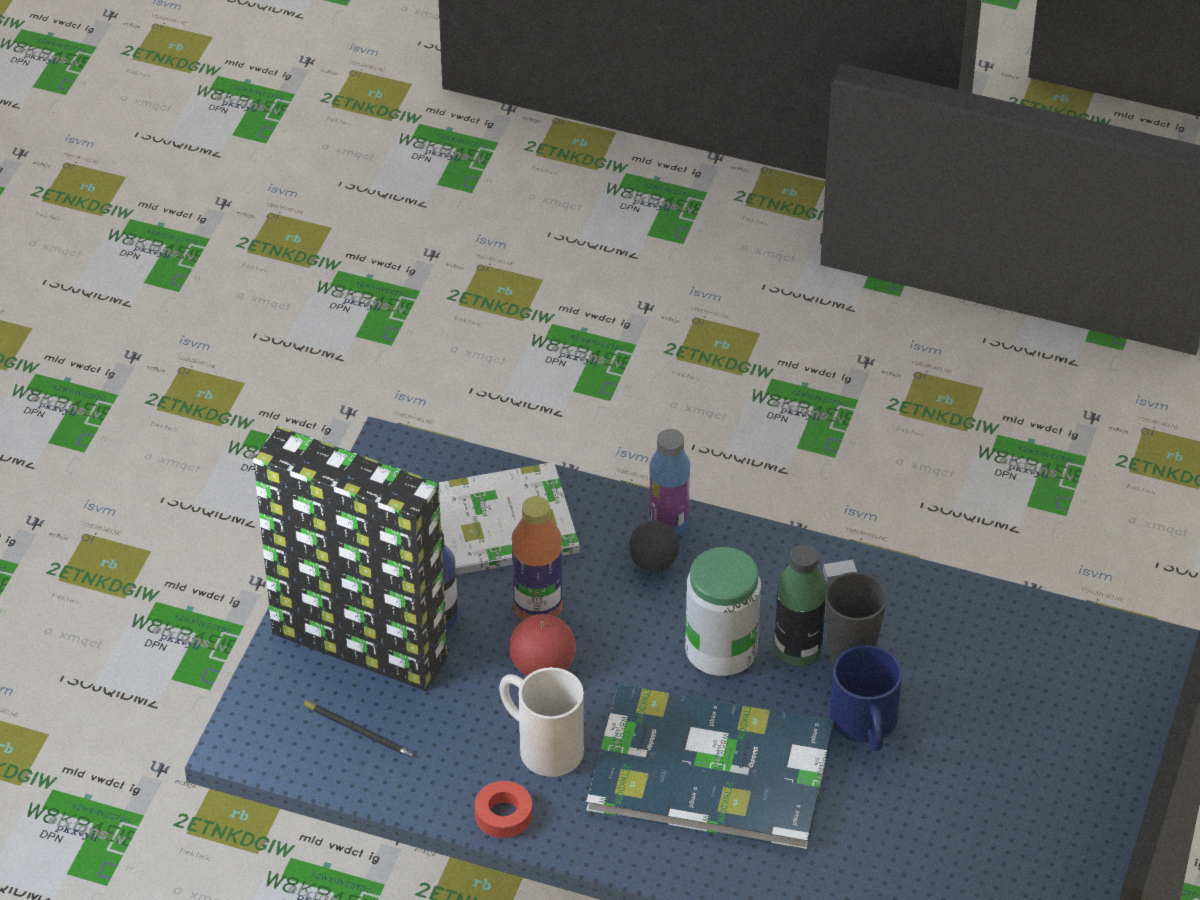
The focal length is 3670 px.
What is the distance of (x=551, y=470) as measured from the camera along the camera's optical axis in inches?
164.84

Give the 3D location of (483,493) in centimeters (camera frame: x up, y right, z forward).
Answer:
(-4.9, -13.2, 416.4)

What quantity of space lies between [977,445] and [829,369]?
24.7 cm

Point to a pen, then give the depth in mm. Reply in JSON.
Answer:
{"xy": [357, 728], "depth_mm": 3948}

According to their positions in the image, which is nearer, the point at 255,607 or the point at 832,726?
the point at 832,726

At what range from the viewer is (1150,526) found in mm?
4998

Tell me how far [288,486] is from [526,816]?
1.402 feet

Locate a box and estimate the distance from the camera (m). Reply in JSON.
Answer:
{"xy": [352, 557], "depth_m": 3.874}

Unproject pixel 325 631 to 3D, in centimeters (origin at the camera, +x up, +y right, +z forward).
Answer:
(-19.8, -29.9, 399.4)

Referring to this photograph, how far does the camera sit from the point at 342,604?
3.943 m

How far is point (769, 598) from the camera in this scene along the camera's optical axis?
4.078 meters

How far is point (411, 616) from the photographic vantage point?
3902mm

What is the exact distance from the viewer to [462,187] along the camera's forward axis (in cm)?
544.2

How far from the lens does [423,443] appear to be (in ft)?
13.888

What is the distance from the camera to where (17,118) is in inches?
218.22

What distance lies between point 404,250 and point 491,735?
1.535 metres

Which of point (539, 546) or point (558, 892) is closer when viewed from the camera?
point (539, 546)

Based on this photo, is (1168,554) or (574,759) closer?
(574,759)

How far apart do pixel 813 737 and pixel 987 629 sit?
0.257 metres
